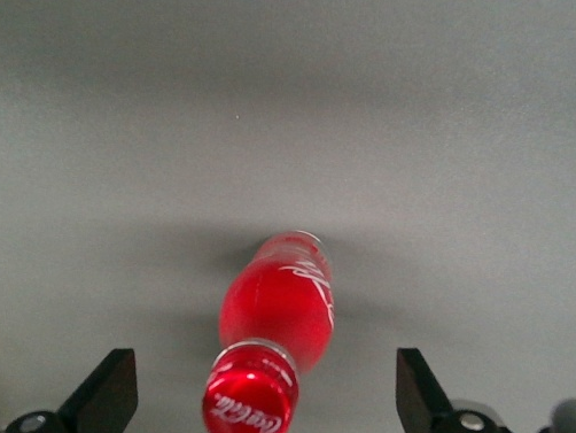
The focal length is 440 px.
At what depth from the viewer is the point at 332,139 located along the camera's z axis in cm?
29.1

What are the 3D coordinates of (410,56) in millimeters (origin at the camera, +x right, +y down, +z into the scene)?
(79, -103, 282)

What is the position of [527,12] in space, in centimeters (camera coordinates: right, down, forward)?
(15.1, -12.9, 27.3)

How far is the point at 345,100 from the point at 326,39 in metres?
0.041

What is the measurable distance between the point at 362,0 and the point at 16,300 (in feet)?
1.038

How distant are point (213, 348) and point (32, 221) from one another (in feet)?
0.513

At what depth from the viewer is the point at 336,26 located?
0.283 meters

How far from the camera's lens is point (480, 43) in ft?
0.910

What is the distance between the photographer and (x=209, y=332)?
0.310 metres

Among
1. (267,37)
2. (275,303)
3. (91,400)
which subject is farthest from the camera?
(267,37)

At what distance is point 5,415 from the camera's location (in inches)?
12.87

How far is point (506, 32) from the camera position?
0.905 feet

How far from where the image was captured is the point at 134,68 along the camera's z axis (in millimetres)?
294

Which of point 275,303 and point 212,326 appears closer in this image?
point 275,303

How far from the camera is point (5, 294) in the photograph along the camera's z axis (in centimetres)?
31.7

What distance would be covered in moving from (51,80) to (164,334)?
0.192 metres

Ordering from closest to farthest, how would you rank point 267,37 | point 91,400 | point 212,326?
point 91,400 → point 267,37 → point 212,326

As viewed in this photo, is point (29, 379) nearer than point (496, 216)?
No

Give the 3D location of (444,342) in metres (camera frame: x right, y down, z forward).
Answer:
(0.106, 0.085, 0.299)

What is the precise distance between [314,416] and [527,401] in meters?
0.144

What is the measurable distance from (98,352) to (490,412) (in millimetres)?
275

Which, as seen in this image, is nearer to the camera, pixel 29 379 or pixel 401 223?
pixel 401 223

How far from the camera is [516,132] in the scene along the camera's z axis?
0.282m
